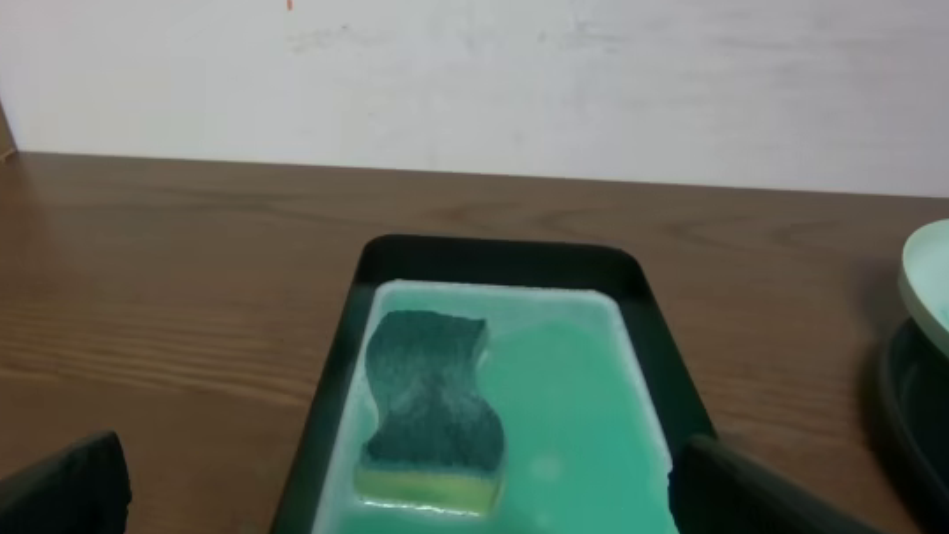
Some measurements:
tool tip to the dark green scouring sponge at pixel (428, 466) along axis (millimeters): 140
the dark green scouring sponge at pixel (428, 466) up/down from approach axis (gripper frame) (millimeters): down: 144
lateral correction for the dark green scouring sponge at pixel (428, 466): right
